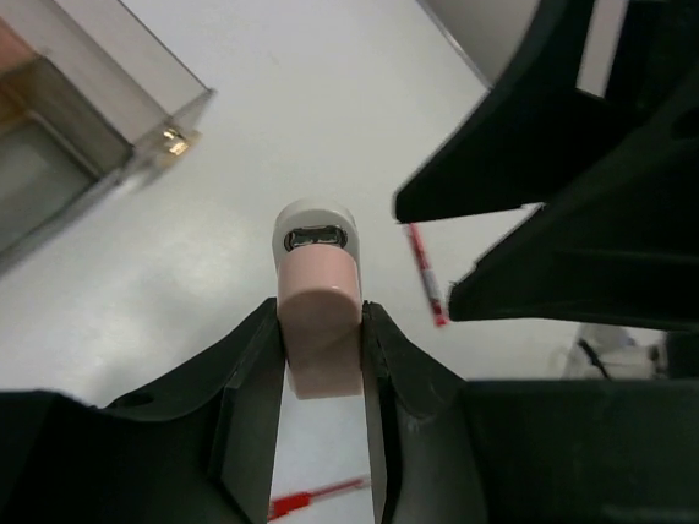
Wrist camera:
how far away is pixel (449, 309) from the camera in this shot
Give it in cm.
15.1 centimetres
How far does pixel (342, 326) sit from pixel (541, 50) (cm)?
13.8 centimetres
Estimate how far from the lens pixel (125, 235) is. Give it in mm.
347 millimetres
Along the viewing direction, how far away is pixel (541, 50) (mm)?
185 millimetres
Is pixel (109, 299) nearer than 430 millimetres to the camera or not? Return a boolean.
True
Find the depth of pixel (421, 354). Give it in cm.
9.8 centimetres
